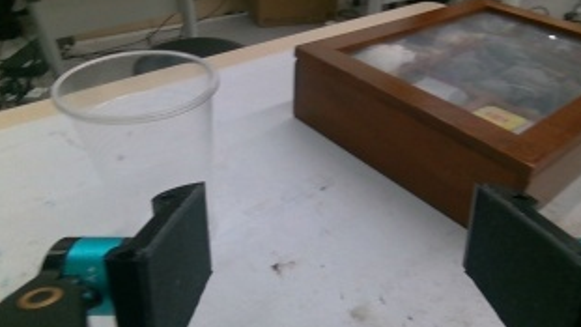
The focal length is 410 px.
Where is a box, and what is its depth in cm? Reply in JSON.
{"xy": [284, 2], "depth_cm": 243.3}
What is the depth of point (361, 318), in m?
0.203
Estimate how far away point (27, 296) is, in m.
0.068
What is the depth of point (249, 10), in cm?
258.2
